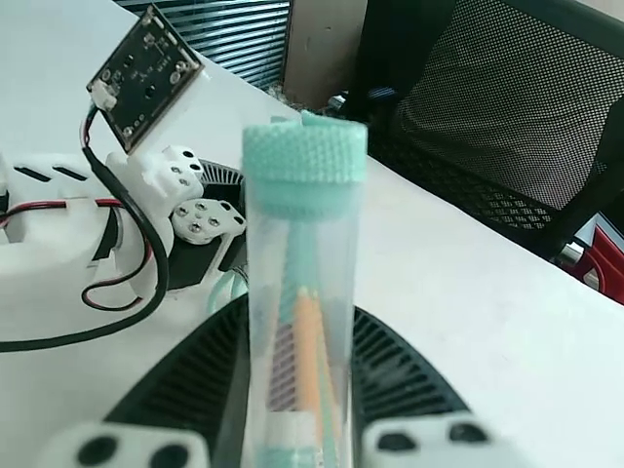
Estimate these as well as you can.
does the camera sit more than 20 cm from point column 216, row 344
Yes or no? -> no
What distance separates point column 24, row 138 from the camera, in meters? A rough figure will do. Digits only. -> 0.42
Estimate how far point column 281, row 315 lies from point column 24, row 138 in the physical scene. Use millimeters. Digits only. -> 423
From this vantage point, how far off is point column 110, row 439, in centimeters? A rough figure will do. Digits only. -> 8
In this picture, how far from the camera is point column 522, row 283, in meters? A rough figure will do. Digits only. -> 0.44
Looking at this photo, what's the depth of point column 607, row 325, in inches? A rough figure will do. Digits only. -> 17
